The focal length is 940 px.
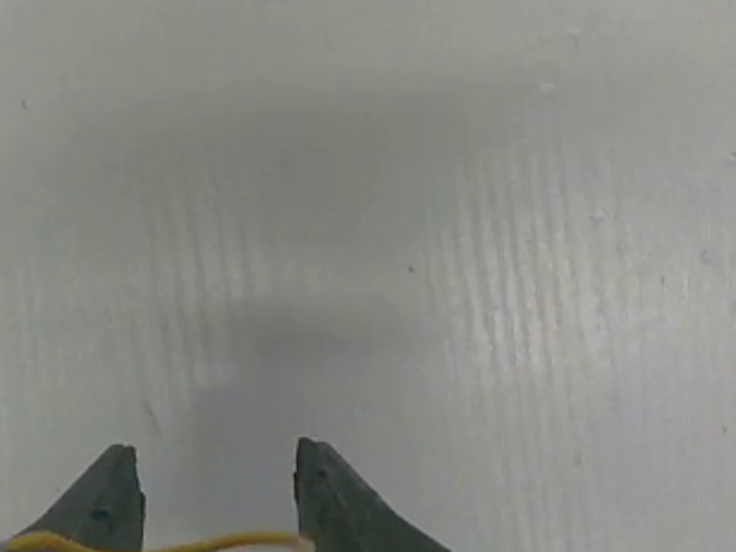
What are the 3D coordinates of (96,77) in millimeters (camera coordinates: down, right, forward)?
(-39, -54, 183)

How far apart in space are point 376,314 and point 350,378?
0.014 m

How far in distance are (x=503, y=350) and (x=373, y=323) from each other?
2.5cm

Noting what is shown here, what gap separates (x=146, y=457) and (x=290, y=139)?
70 millimetres

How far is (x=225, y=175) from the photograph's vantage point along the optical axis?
0.183 metres

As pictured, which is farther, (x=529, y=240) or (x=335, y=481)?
(x=529, y=240)

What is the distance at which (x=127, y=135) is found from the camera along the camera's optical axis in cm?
18.3

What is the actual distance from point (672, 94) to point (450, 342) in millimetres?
61

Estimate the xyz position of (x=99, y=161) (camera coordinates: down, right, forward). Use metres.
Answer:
(-0.023, -0.054, 0.183)

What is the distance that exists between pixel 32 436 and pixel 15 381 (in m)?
0.012

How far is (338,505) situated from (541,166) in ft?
0.308

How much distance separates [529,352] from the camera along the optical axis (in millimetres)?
184

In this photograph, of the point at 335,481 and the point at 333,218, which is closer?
the point at 335,481

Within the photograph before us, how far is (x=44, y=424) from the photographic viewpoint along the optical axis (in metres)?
0.183

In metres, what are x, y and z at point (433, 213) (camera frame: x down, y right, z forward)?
(-0.012, 0.012, 0.184)

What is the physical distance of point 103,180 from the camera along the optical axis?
18.3 centimetres

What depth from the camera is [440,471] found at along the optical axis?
184mm

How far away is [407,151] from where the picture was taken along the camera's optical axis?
18.4 centimetres

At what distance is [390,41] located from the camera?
184 millimetres

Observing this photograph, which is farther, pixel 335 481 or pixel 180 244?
pixel 180 244

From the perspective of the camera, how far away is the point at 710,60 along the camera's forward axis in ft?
0.605
